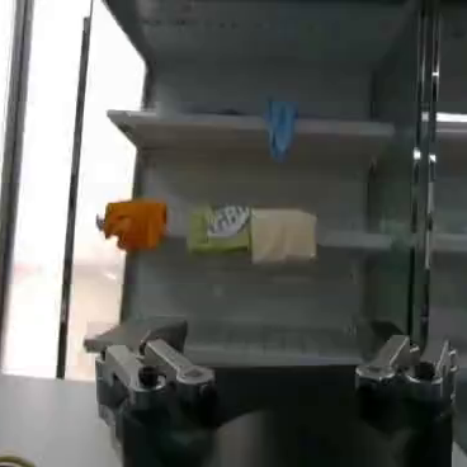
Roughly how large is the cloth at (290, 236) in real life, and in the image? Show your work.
True span ≈ 18.5 cm
Edge pixels: (251, 236), (315, 236)
Span in pixels = 315 - 251 = 64 px
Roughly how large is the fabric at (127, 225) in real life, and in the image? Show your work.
True span ≈ 18.6 cm
Edge pixels: (103, 225), (165, 225)
Span in pixels = 165 - 103 = 62 px
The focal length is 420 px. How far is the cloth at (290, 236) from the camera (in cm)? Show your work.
Depth = focal length × true span / span in pixels = 420 × 18.5 / 64 = 121.4 cm
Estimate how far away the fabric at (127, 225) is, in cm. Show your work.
Depth = focal length × true span / span in pixels = 420 × 18.6 / 62 = 126.0 cm
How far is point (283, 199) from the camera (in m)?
1.632
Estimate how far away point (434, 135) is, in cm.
111.0
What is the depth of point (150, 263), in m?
1.616
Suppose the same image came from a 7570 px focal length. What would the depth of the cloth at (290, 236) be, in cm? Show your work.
Depth = focal length × true span / span in pixels = 7570 × 18.5 / 64 = 2188.2 cm
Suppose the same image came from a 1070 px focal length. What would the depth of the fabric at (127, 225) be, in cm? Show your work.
Depth = focal length × true span / span in pixels = 1070 × 18.6 / 62 = 321.0 cm
